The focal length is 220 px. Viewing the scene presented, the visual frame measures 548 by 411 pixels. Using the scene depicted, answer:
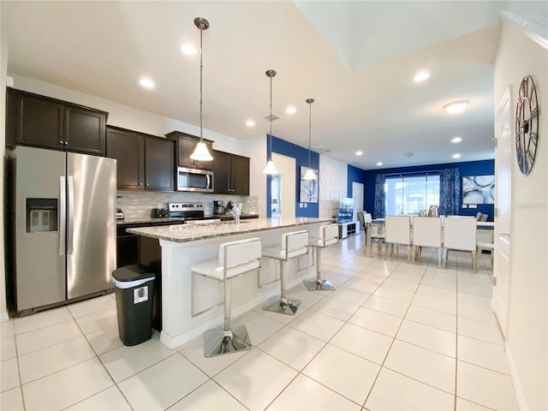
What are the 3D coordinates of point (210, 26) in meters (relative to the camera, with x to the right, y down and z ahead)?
(-0.56, -1.57, 1.96)

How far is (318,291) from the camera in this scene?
301 centimetres

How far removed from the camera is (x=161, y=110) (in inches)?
149

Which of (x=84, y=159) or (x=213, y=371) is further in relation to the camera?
(x=84, y=159)

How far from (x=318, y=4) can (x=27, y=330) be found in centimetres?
394

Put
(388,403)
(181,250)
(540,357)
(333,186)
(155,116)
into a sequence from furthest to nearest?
(333,186)
(155,116)
(181,250)
(388,403)
(540,357)

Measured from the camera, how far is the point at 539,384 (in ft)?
3.53

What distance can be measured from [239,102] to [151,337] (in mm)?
3170

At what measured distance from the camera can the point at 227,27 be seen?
197 cm

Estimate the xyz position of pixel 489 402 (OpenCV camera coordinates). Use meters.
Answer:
(1.28, 1.17, 1.33)

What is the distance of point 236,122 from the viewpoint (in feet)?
14.1

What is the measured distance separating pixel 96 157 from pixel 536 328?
159 inches

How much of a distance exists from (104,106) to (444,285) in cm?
570

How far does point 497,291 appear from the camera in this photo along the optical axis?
237 centimetres

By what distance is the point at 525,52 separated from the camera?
144 centimetres

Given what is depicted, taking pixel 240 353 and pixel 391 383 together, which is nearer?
pixel 391 383

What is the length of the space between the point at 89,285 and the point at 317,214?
5.43 m

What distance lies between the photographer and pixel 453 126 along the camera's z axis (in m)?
4.53

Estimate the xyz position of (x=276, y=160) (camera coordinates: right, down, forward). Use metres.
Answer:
(0.07, -1.07, 5.33)

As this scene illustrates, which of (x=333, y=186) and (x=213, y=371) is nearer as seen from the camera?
(x=213, y=371)

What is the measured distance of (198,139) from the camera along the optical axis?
4297 millimetres

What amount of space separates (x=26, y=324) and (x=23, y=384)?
1.02 meters

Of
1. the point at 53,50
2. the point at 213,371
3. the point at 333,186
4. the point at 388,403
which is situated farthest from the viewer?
the point at 333,186
